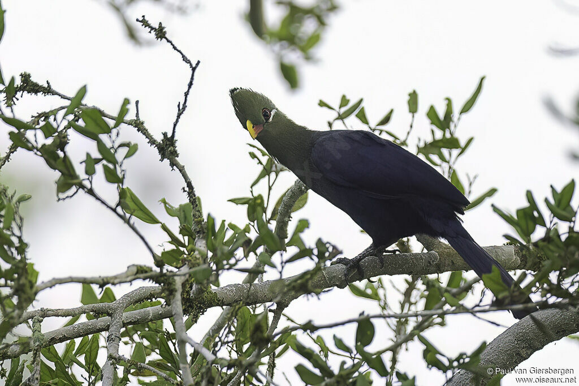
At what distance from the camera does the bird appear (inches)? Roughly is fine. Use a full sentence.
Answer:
Looking through the camera, the bird is about 33 in away.
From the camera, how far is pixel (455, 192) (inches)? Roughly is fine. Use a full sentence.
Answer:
The picture puts pixel (455, 192) at a depth of 32 in.
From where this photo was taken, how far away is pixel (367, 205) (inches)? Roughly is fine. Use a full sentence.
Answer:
The scene depth at pixel (367, 205) is 33 in.
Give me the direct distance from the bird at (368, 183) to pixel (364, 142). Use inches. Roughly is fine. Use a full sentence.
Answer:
The bird at (368, 183) and pixel (364, 142) sit about 2 in from each other.
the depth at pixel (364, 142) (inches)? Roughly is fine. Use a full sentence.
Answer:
The camera is separated from pixel (364, 142) by 34 in.
